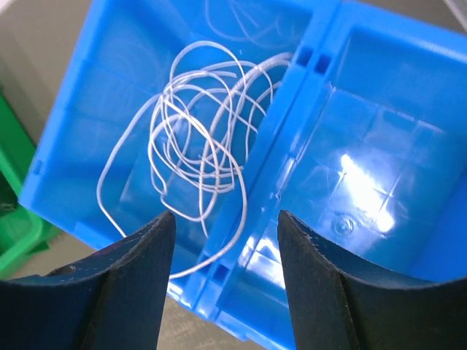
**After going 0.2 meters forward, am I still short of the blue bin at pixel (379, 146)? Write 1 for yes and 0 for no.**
0

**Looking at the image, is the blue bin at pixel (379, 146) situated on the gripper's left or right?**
Right.

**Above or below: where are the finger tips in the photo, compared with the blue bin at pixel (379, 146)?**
Below.

